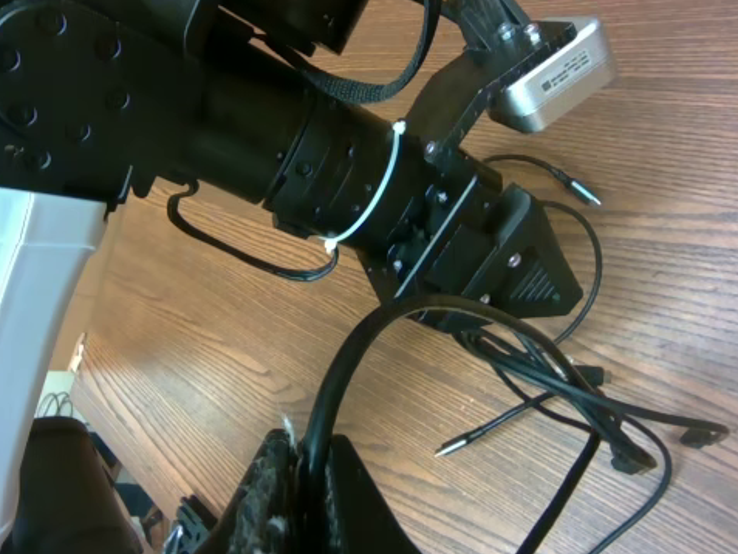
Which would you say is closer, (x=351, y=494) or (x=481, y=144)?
(x=351, y=494)

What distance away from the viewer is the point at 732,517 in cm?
34.8

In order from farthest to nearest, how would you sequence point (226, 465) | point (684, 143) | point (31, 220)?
point (226, 465), point (684, 143), point (31, 220)

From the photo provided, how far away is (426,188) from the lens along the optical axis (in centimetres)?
20.7

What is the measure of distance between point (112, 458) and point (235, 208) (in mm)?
460

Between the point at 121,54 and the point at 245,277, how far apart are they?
54.0 cm

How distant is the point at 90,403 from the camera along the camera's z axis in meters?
0.832

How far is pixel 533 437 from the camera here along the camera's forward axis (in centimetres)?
42.2

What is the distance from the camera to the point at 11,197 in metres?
0.135

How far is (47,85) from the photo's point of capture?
115 millimetres

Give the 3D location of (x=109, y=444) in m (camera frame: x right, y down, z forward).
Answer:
(-0.423, 0.274, 0.779)

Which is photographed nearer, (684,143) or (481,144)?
(684,143)

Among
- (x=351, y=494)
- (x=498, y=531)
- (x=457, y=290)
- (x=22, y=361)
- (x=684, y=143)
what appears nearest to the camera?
(x=351, y=494)

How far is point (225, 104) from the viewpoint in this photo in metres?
0.166

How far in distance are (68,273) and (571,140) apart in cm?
40.8

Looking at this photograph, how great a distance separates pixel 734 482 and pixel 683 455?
29 mm

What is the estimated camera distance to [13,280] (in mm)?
150

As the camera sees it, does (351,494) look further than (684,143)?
No

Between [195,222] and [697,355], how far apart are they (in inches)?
24.52

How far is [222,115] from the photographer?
0.166 m

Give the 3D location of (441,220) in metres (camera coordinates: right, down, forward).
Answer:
(0.028, -0.022, 0.199)

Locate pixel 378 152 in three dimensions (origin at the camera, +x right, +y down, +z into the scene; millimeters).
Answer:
(3, -49, 198)

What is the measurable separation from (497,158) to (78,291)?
2.477ft
